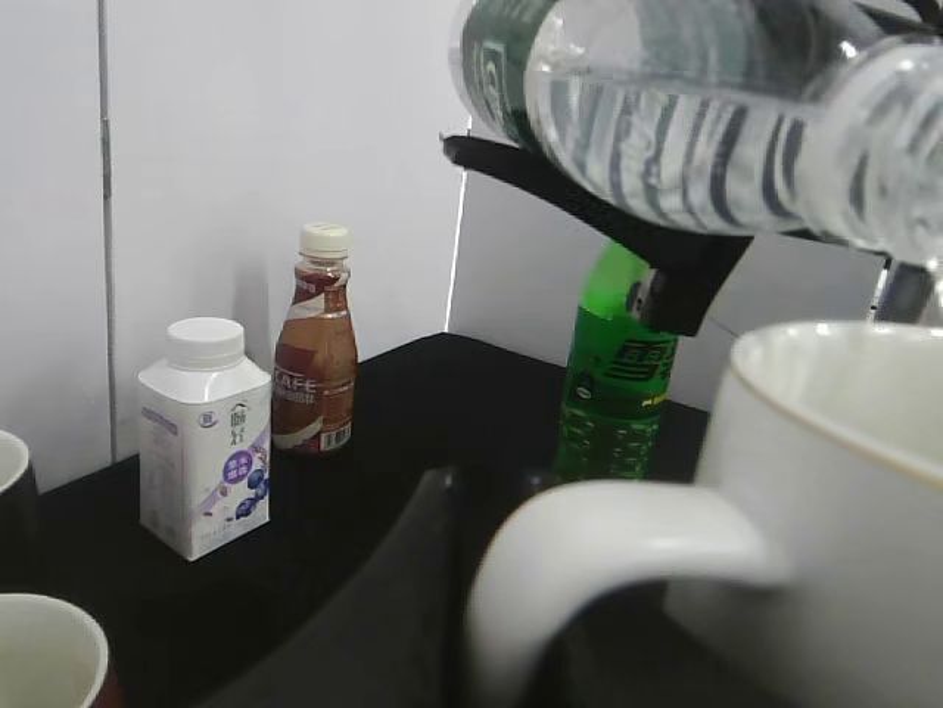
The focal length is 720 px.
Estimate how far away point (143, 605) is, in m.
0.367
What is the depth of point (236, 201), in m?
0.525
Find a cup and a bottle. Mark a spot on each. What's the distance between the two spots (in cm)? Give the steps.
Cup: pixel (53, 648), depth ≈ 24.8 cm
Bottle: pixel (316, 350), depth ≈ 50.5 cm
Gap in the image plane ≈ 9.9 cm
Depth gap = 50.5 − 24.8 = 25.7 cm
Distance = √(gap in the image plane² + depth gap²) = √(9.9² + 25.7²) = 27.5 cm
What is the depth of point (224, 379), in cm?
40.1
